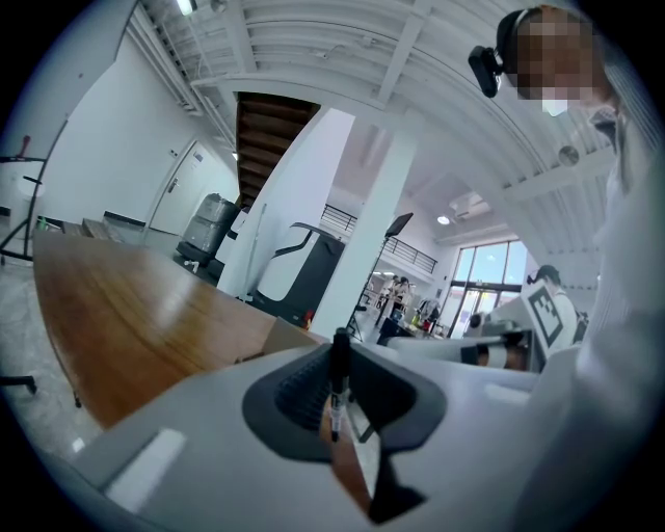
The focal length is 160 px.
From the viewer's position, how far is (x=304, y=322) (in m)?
1.262

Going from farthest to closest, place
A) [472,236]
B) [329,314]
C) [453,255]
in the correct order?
[453,255] → [472,236] → [329,314]

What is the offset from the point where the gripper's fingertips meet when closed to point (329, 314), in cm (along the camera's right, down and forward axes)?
(-3.4, 26.6, 88.4)

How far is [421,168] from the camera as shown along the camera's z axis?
419.1cm

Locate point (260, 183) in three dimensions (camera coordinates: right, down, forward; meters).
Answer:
(-1.273, -1.423, 2.391)

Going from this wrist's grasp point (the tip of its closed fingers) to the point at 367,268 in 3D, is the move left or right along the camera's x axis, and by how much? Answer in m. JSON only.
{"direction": "right", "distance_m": 0.211}

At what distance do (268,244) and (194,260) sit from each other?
1.170 m

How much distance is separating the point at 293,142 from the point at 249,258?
1.149 metres

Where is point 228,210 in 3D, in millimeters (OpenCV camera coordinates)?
(-1550, -808, 1978)

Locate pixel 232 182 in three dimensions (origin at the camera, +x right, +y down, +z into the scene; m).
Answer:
(-2.705, -2.216, 3.464)

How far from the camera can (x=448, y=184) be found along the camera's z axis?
4.197m

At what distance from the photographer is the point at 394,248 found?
6.779 meters

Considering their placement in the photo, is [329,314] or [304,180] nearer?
[329,314]

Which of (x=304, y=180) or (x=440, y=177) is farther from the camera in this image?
(x=440, y=177)

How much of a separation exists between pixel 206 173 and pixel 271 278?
3.282 metres

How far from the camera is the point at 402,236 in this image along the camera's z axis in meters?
6.711

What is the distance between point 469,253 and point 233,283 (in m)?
8.324

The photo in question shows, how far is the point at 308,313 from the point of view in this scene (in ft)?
4.513

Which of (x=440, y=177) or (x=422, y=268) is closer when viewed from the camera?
(x=440, y=177)

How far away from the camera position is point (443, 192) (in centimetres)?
466.6

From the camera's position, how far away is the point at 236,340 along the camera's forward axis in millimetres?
334

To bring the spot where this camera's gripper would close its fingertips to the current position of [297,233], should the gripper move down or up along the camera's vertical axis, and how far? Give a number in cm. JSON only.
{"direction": "up", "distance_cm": 36.3}

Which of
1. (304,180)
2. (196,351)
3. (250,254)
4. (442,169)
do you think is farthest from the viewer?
(442,169)

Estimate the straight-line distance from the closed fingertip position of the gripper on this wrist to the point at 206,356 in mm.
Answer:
310

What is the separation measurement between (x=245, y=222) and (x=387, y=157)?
127.7 cm

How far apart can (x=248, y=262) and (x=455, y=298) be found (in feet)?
25.337

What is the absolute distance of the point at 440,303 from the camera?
6.365 meters
